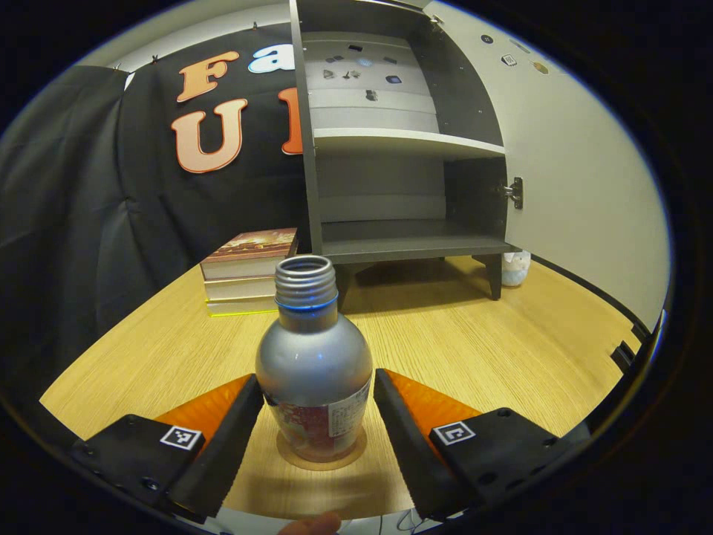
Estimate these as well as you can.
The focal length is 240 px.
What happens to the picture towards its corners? They go black
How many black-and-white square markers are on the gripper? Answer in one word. Two
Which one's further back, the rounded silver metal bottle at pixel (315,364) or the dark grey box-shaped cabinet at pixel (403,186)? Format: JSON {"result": "dark grey box-shaped cabinet"}
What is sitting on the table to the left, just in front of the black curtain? It is a stack of books.
